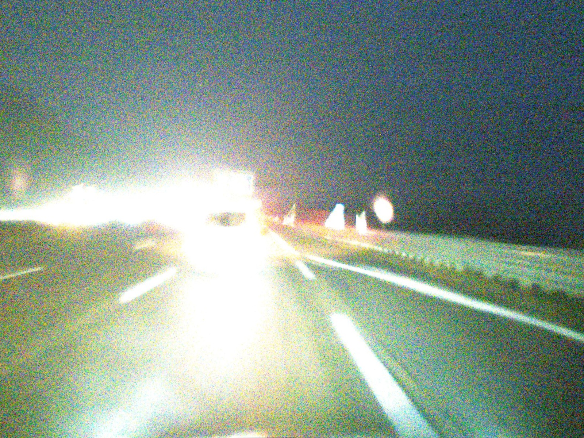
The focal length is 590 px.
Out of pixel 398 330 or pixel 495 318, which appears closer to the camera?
pixel 398 330

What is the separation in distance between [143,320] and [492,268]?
9026mm

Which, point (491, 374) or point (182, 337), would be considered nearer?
point (491, 374)

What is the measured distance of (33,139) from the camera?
98.8 feet

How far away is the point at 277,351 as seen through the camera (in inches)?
271

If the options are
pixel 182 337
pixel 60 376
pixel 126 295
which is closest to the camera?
pixel 60 376

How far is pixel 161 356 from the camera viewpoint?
6537mm

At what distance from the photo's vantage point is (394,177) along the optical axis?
30961 millimetres

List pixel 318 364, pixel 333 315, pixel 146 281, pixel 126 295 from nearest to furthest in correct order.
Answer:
pixel 318 364 → pixel 333 315 → pixel 126 295 → pixel 146 281

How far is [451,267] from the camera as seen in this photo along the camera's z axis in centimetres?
1721

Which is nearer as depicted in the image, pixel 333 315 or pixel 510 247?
pixel 333 315

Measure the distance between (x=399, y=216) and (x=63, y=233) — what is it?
1769 centimetres

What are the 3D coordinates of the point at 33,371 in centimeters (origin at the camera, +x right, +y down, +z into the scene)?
(-255, 143, 577)

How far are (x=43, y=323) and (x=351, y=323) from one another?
4.42 m

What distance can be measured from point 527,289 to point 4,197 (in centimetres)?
2615

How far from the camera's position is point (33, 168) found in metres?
30.2

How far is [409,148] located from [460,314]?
21905mm

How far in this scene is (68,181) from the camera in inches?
1207

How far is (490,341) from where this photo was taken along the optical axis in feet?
25.0

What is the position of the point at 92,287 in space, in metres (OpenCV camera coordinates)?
(-4.24, 1.38, 12.47)

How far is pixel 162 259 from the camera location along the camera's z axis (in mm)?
13283

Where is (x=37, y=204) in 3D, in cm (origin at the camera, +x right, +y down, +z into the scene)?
(-1320, -71, 3039)

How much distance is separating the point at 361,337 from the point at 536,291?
574 cm
